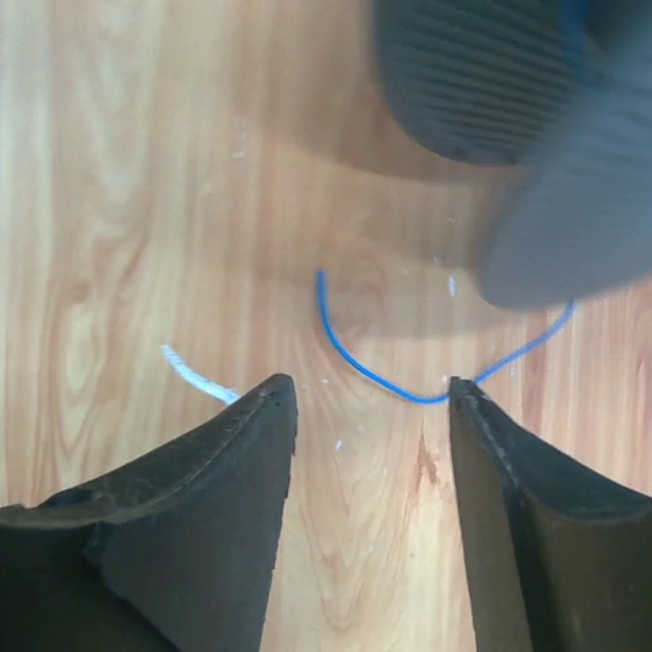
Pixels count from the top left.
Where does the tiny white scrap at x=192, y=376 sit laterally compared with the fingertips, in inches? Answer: 2.3in left
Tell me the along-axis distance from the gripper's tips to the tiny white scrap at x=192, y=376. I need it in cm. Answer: 2.1cm
